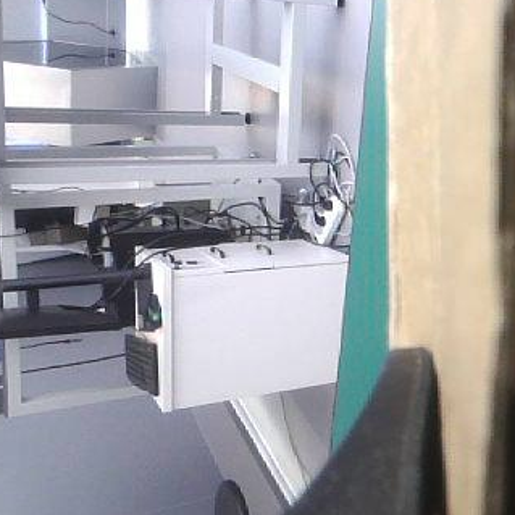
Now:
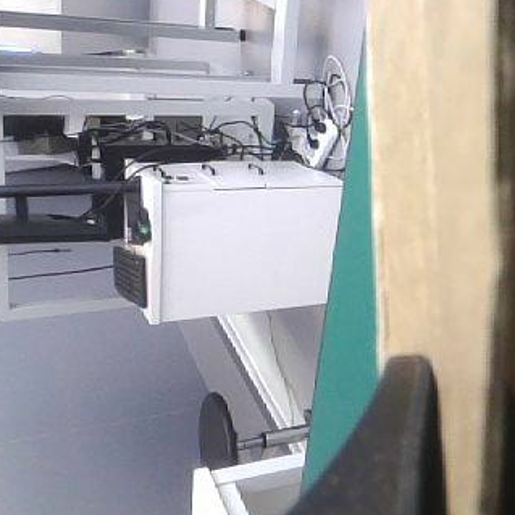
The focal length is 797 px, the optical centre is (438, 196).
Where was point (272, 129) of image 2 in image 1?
[279, 209]
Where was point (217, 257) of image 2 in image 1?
[228, 340]
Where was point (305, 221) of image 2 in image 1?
[315, 299]
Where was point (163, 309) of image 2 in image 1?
[175, 395]
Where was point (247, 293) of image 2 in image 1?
[259, 372]
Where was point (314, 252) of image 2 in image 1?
[325, 330]
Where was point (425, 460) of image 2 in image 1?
on the gripper
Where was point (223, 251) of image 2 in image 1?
[234, 333]
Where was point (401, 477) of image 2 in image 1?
on the gripper
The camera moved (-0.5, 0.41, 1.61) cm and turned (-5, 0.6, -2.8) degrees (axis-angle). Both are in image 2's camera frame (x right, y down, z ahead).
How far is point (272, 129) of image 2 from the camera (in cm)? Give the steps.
In image 1: (279, 209)
Lens distortion: small
With the camera's turn undone = (279, 209) rotated by (5, -0.6, 2.8) degrees = (271, 131)
Disparity in y = 131 - 129 = 2 px, too small to triangulate
Depth by eye ≈ 333.8 cm
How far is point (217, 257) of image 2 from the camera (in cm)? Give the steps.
In image 1: (228, 340)
Lens distortion: small
With the camera's turn undone = (228, 340) rotated by (5, -0.6, 2.8) degrees = (216, 259)
Disparity in y = 259 - 257 = 2 px, too small to triangulate
Depth by eye ≈ 295.5 cm
